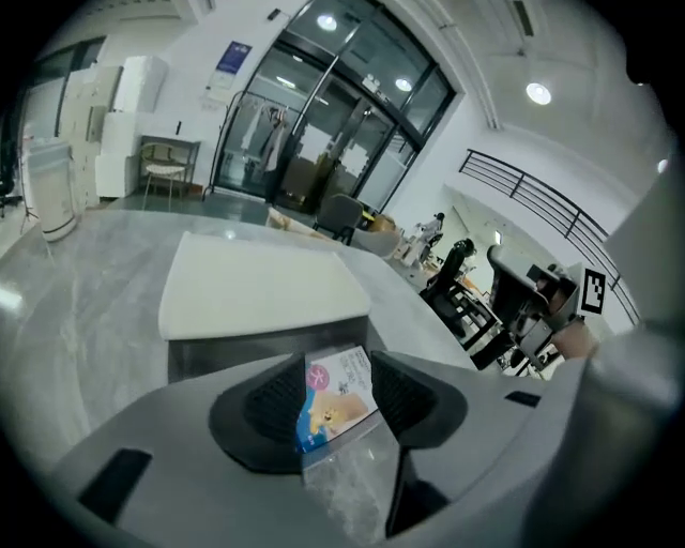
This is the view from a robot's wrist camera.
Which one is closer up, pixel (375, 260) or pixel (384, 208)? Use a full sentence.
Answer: Comparing pixel (375, 260) and pixel (384, 208), the smaller distance from the camera belongs to pixel (375, 260).
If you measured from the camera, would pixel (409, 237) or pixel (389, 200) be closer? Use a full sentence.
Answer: Of pixel (409, 237) and pixel (389, 200), the one in front from the camera's view is pixel (389, 200).
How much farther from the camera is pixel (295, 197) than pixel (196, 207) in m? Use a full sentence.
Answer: From the viewpoint, pixel (295, 197) is farther than pixel (196, 207) by approximately 1.23 meters.
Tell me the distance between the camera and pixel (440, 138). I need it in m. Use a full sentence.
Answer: The photo places pixel (440, 138) at a depth of 2.49 meters.
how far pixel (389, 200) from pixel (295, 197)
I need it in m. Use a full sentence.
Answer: Between pixel (389, 200) and pixel (295, 197), the distance is 2.13 meters.
